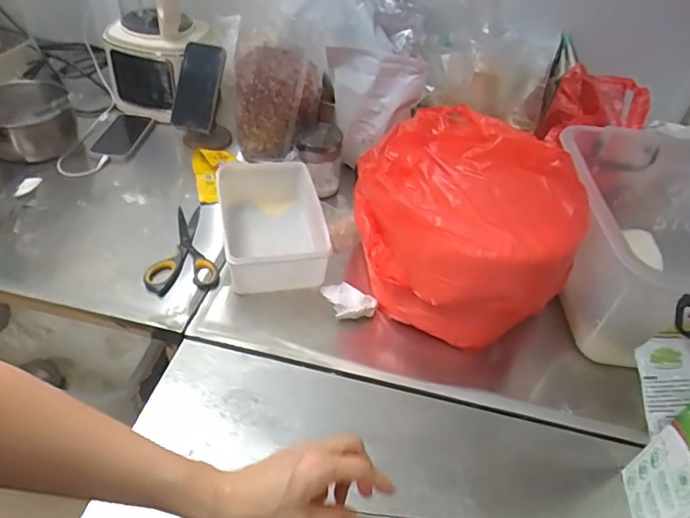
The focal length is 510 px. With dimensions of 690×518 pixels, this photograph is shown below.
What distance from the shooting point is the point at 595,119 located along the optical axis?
34.69 inches

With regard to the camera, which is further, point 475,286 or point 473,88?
point 473,88

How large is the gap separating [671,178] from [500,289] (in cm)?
44.8

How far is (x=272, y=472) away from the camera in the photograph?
1.290 feet

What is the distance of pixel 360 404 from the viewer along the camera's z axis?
2.035 feet

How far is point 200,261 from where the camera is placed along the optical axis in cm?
75.6

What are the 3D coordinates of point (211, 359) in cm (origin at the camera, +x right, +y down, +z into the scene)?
(-16.9, 12.9, 64.7)

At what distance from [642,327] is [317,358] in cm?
41.6

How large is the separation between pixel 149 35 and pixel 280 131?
32.1cm

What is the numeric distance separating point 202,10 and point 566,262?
2.860ft

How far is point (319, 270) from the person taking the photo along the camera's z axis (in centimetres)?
71.5

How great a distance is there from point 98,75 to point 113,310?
658 mm

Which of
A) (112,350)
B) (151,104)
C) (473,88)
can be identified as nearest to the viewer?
(473,88)

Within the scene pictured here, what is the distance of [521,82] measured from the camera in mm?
892

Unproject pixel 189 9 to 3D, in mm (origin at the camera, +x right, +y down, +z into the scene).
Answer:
(-321, -516, 1057)

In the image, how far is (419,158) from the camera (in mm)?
662

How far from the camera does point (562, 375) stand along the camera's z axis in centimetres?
70.3

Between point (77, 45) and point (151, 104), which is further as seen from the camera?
point (77, 45)

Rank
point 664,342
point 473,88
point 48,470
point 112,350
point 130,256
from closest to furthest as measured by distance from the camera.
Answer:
point 48,470 → point 664,342 → point 130,256 → point 473,88 → point 112,350

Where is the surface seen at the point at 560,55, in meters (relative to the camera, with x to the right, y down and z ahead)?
(0.411, -0.388, 0.960)

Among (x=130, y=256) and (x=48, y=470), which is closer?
(x=48, y=470)

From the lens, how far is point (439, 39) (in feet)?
3.337

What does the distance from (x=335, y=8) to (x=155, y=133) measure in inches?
17.11
